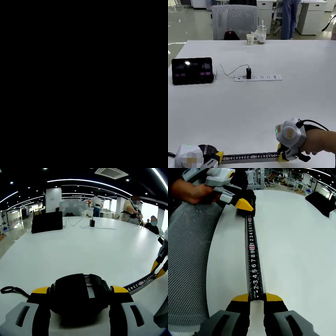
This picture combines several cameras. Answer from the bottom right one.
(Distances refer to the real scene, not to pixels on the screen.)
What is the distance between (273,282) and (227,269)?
100 mm

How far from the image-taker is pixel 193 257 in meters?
0.154

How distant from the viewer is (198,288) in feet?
0.433

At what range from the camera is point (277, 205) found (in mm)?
256

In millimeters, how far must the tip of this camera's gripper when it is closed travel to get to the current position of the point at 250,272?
38

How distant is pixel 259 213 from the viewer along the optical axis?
231 mm

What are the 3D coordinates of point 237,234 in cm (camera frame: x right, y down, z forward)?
(-4.0, -4.7, 19.4)

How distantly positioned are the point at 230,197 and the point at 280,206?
203 mm

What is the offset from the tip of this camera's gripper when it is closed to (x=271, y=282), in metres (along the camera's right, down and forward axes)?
(0.024, -0.010, 0.010)

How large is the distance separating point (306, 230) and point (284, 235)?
96 millimetres

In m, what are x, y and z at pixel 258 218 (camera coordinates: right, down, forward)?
(0.019, -0.106, 0.217)

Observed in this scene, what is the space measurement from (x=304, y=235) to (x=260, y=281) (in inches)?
7.21

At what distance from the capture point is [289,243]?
167mm

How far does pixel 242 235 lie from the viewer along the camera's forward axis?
0.191 meters

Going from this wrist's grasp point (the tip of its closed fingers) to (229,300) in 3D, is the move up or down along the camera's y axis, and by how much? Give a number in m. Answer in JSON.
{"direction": "down", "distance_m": 0.026}

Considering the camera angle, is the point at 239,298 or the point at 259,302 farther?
the point at 259,302

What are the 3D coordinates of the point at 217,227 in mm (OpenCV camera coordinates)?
(-115, -84, 221)

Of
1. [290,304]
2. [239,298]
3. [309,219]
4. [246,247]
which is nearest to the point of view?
[239,298]

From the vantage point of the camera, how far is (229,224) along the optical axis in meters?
0.218

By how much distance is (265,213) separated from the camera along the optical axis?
0.750 ft

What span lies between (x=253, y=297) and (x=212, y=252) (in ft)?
0.486

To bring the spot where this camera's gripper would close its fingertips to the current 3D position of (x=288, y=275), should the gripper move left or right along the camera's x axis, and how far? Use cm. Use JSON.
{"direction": "right", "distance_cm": 6.1}

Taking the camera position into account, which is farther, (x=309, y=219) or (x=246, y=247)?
(x=309, y=219)

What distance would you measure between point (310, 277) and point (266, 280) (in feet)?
0.352

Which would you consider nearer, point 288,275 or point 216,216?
point 288,275

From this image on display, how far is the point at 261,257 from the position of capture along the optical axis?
15.7cm

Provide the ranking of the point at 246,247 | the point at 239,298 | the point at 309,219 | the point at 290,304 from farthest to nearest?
the point at 309,219 → the point at 246,247 → the point at 290,304 → the point at 239,298
